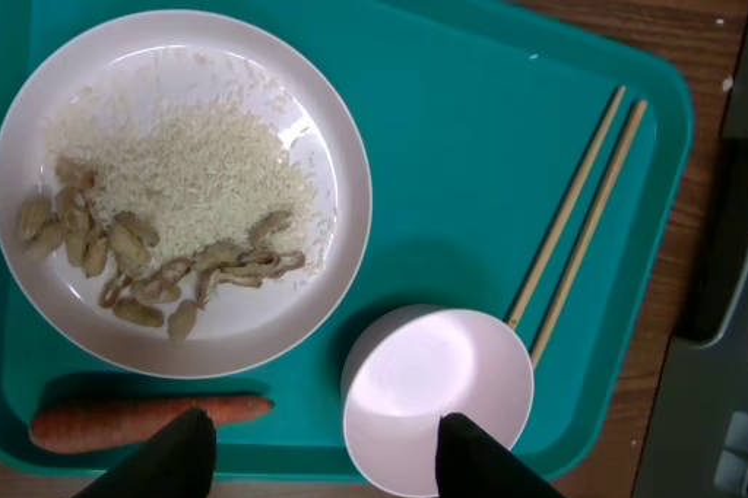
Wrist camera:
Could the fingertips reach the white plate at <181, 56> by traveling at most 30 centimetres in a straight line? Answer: Yes
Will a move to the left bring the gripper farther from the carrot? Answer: No
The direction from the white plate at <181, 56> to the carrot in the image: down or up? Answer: Down
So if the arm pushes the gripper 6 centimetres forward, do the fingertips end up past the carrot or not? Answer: No
